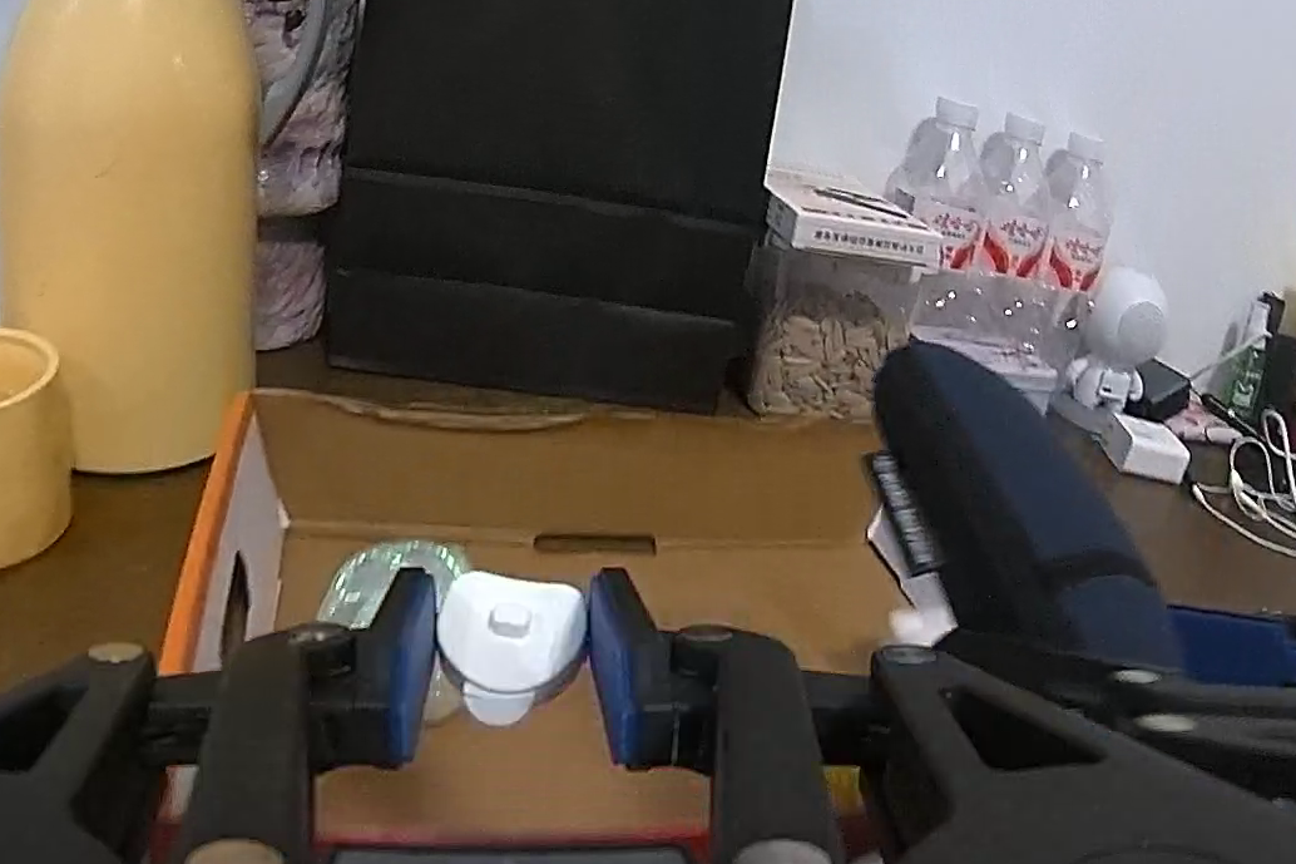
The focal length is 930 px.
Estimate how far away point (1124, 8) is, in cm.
58.9
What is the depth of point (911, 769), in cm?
7.7
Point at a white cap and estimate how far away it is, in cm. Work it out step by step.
Location: (512, 635)
Opposite edges: (497, 726), (520, 579)
Size in the image = sqrt((520 - 497)^2 + (726 - 579)^2) = 149 px
True size: about 2.3 cm
Depth = focal length * true size / size in the image = 930 * 2.3 / 149 = 14.4 cm
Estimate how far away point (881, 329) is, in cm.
57.3
